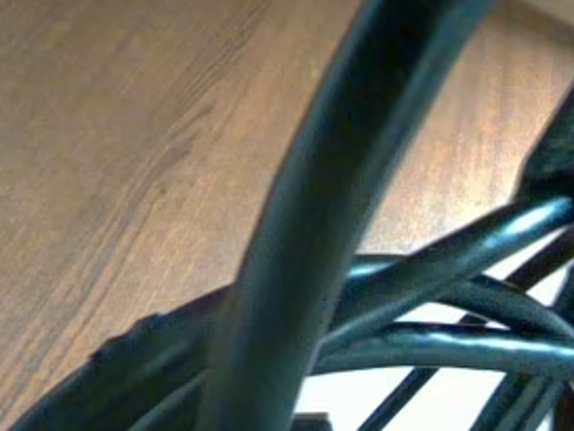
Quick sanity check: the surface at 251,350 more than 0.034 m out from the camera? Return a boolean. True
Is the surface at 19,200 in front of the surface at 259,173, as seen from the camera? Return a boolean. True
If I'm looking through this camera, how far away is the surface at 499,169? 0.614 m or so.
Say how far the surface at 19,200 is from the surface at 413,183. 0.307 m
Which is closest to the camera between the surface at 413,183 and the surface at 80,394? Looks like the surface at 80,394.
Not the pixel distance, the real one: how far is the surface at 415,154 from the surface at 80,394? Roughly 0.530 m in a straight line.
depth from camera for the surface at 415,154 The depth is 0.589 m.
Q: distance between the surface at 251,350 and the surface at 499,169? 0.585 m
